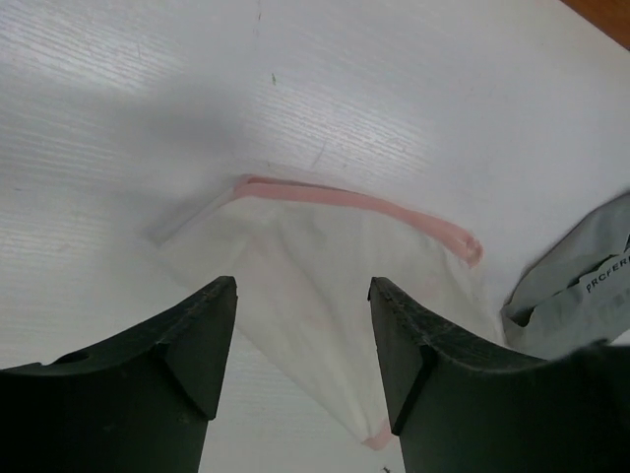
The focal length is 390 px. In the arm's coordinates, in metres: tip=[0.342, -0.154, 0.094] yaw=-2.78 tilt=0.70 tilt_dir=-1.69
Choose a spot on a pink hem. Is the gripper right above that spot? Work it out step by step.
Pink hem: at (451, 236)
Where the gripper would land: (256, 233)
Offset right in the picture ≈ 0.140 m
Offset up in the picture ≈ -0.017 m
Picture right, in the arm's axes = (cos(yaw), sin(yaw)) = (cos(-2.78), sin(-2.78)) = (-0.935, -0.354)
Picture up, in the arm's axes = (-sin(yaw), cos(yaw)) = (0.354, -0.935)
Move = offset right × picture right + offset up × picture up = 0.140 × (-0.935, -0.354) + (-0.017) × (0.354, -0.935) = (-0.137, -0.034) m
Goal = tip + move = (0.342, -0.154) + (-0.137, -0.034) = (0.205, -0.188) m
Length of the move = √((-0.137)² + (-0.034)²) = 0.141 m
Lined up (within 0.02 m)? 0.141 ≥ 0.02, so no
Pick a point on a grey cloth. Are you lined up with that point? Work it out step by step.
Grey cloth: at (569, 303)
Where the gripper would land: (256, 233)
Offset right in the picture ≈ 0.275 m
Offset up in the picture ≈ -0.092 m
Picture right, in the arm's axes = (cos(yaw), sin(yaw)) = (cos(-2.78), sin(-2.78)) = (-0.935, -0.354)
Picture up, in the arm's axes = (-sin(yaw), cos(yaw)) = (0.354, -0.935)
Move = offset right × picture right + offset up × picture up = 0.275 × (-0.935, -0.354) + (-0.092) × (0.354, -0.935) = (-0.290, -0.011) m
Goal = tip + move = (0.342, -0.154) + (-0.290, -0.011) = (0.052, -0.165) m
Length of the move = √((-0.290)² + (-0.011)²) = 0.290 m
Lined up (within 0.02 m)? 0.290 ≥ 0.02, so no
